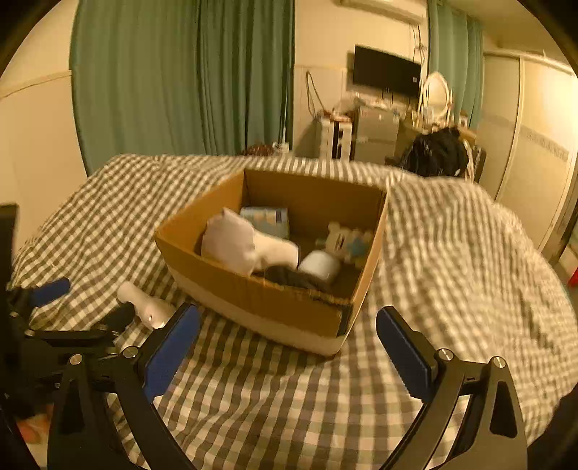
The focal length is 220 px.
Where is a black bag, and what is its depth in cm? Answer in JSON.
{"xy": [436, 154], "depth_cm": 102.9}
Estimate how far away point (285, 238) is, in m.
0.342
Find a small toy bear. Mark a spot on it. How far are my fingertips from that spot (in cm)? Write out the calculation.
Where the fingertips would meet: at (290, 304), depth ≈ 12.9 cm
Small toy bear: at (348, 245), depth ≈ 28.4 cm
Forward = object depth - fingertip depth = 28.4 - 12.9 = 15.5 cm
Right of the fingertips ≈ 7.6 cm
Down from the fingertips ≈ -3.3 cm
Straight-line distance = sqrt(forward^2 + right^2 + down^2) = sqrt(15.5^2 + 7.6^2 + (-3.3)^2) = 17.6 cm
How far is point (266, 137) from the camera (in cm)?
219.4
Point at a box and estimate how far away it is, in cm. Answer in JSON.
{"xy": [310, 320], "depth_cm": 15.7}
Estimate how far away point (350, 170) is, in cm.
45.7
